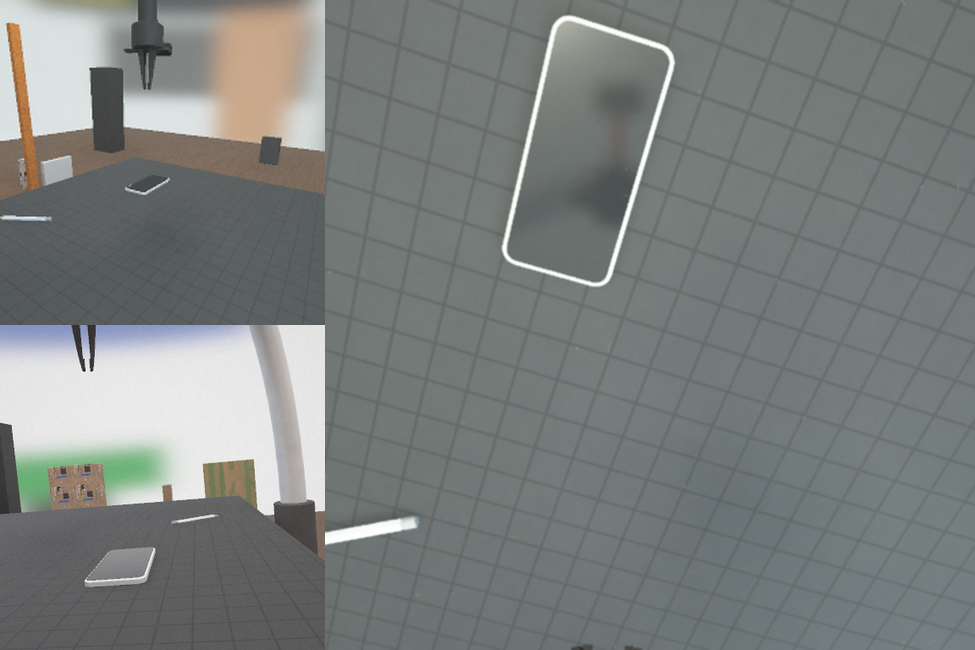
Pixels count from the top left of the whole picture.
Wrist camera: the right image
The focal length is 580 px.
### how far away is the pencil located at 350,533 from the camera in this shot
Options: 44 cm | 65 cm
44 cm

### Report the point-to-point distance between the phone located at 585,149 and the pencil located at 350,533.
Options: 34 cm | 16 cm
34 cm

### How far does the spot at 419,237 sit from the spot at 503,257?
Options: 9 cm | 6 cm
6 cm

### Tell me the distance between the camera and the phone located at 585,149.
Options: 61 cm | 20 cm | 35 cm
35 cm

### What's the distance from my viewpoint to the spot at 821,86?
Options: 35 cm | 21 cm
35 cm

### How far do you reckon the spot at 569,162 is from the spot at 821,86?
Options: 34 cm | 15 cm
15 cm

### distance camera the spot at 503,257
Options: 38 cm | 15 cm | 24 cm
38 cm

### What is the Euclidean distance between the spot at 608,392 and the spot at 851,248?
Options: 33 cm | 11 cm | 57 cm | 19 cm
19 cm

